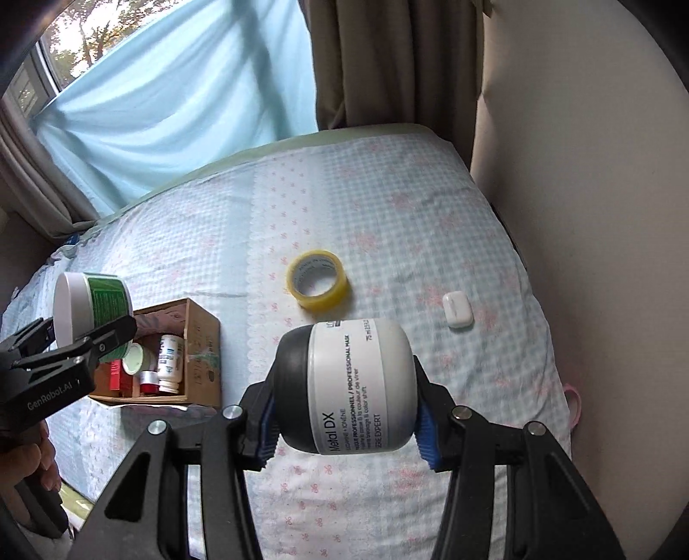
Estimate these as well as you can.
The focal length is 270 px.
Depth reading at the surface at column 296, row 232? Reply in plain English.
Somewhere near 20.1 in.
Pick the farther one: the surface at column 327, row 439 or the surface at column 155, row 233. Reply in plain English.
It would be the surface at column 155, row 233.
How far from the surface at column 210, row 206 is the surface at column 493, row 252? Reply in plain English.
Looks like 26.3 in.
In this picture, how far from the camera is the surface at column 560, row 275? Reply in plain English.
Roughly 17.5 in.
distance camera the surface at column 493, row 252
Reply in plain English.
It's roughly 17.2 in from the lens.
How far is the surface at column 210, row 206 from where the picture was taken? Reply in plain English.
Its depth is about 23.5 in.
